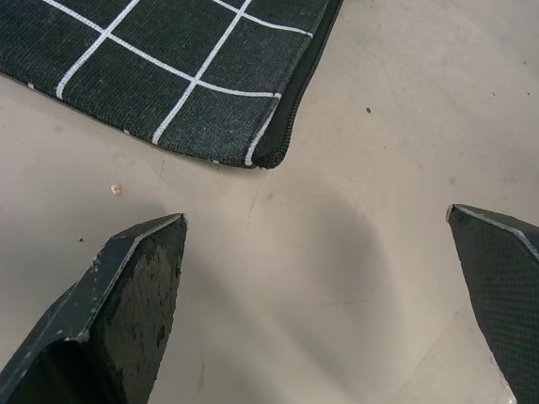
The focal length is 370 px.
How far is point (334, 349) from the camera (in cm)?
11.4
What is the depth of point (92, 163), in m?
0.110
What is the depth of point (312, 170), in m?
0.134
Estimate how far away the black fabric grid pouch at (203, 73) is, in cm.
12.2
